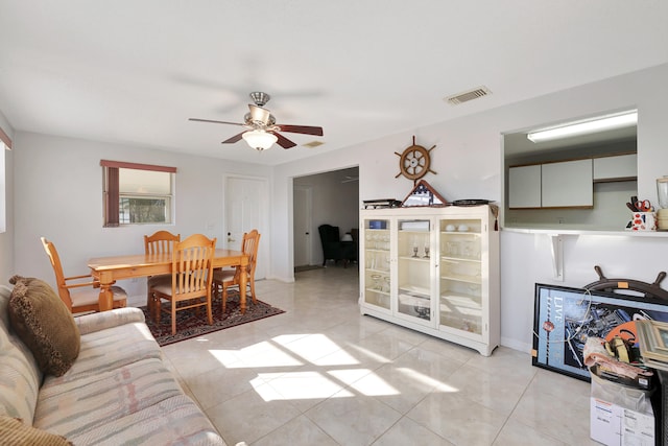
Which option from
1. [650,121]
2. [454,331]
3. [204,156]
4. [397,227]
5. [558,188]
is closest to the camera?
[650,121]

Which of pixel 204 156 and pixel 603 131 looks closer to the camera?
pixel 603 131

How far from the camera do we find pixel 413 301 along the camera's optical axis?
10.7 feet

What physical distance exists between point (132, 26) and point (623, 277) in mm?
3643

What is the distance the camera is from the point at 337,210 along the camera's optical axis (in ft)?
24.9

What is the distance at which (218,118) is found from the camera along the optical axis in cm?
300

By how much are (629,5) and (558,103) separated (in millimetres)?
1043

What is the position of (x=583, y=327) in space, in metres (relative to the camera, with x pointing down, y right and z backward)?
(0.81, 1.93, -2.24)

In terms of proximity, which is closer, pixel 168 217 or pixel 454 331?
pixel 454 331

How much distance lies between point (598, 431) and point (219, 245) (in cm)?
488

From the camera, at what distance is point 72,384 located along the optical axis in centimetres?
137

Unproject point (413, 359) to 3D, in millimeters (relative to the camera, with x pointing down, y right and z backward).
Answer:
(1184, 692, -2510)

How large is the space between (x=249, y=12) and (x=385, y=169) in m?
2.50

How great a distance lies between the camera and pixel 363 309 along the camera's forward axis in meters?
3.64

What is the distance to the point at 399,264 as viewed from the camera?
3361 millimetres

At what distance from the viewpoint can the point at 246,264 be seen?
370cm

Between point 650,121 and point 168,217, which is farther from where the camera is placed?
point 168,217

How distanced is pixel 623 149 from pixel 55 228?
726cm

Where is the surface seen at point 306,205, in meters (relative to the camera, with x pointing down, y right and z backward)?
(-0.43, -0.67, -6.98)

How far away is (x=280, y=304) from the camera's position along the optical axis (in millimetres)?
4070

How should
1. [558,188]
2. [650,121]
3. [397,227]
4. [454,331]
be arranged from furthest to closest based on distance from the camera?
[558,188] > [397,227] > [454,331] > [650,121]

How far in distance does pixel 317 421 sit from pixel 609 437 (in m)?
1.59

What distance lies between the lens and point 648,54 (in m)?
1.89
